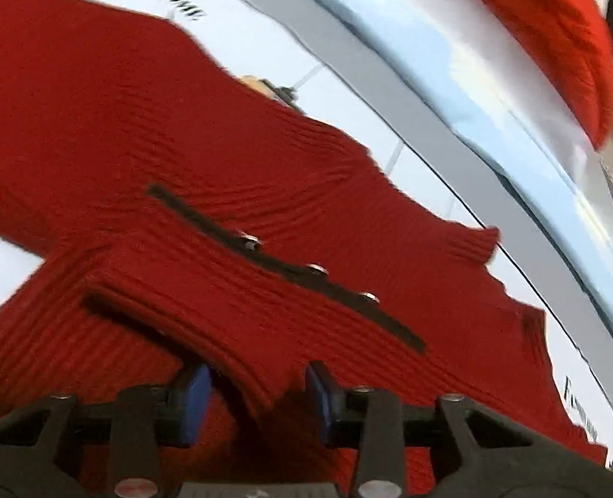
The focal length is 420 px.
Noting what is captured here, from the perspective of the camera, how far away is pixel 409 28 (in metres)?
0.449

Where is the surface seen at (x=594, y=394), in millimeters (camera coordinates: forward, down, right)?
(417, 179, 380)

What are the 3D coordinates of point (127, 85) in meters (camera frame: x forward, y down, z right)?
(0.199, -0.091, -0.095)

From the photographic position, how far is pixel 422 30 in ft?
1.527

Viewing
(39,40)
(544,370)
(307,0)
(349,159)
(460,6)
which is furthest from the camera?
(460,6)

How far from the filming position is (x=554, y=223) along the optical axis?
0.472 m

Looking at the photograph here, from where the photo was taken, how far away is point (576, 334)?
0.432 m

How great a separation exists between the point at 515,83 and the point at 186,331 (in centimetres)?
59.0

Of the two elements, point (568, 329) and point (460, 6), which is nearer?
point (568, 329)

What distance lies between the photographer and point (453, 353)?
254mm

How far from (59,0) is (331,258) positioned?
24.5 centimetres

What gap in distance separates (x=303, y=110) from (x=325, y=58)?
88mm

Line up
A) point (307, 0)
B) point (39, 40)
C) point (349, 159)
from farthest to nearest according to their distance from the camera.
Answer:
point (307, 0) → point (349, 159) → point (39, 40)

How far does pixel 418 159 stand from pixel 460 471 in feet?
1.090

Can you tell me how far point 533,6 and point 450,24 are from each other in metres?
0.130

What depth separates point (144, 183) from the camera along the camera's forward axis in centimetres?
18.3

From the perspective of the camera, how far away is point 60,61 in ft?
0.610

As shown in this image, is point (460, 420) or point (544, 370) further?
point (544, 370)

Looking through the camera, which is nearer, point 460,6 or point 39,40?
point 39,40

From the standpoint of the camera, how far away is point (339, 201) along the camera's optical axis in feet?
0.822

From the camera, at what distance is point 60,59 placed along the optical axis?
18.6 centimetres

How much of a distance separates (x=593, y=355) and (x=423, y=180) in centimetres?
36.1

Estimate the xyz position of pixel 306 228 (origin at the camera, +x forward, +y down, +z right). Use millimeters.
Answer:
(229, -11, 0)
